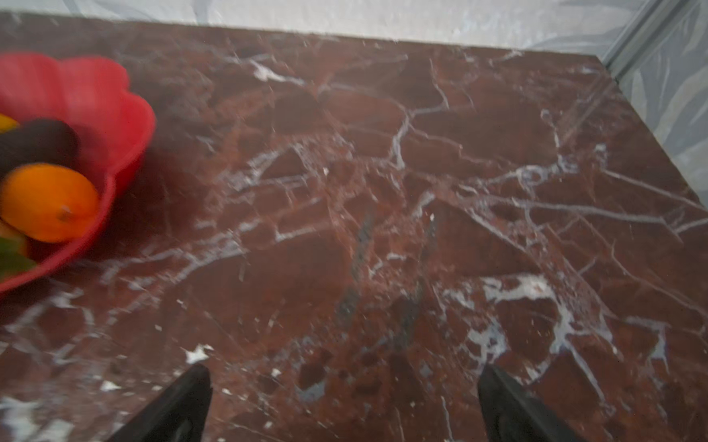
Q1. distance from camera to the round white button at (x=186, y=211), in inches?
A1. I can't answer that: there isn't a round white button in the photo.

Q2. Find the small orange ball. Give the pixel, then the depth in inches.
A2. (x=49, y=201), 6.7 inches

